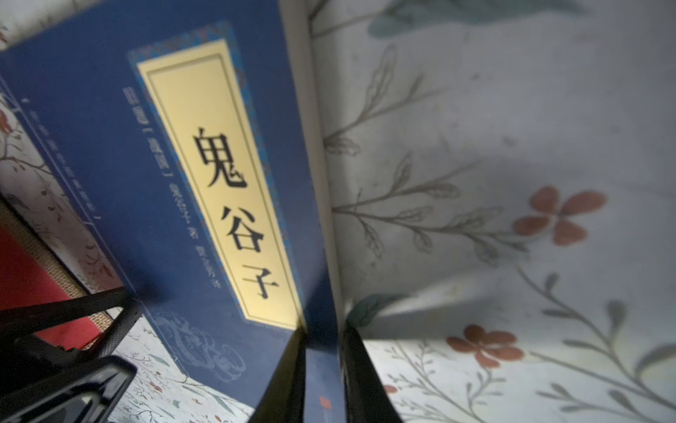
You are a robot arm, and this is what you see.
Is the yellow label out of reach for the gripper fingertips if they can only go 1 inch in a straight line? Yes
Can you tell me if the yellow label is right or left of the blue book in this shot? right
